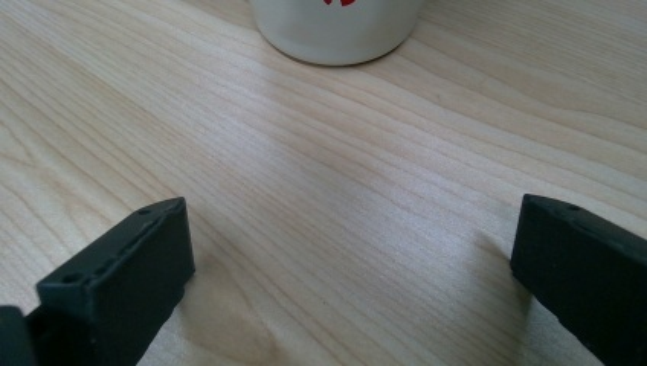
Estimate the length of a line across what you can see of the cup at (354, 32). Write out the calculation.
Physical size ≈ 6.0 cm
Edge pixels: (261, 32), (409, 32)
Size in pixels = 409 − 261 = 148 px
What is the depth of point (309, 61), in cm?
13.2
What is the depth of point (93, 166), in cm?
11.2
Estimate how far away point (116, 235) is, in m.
0.063
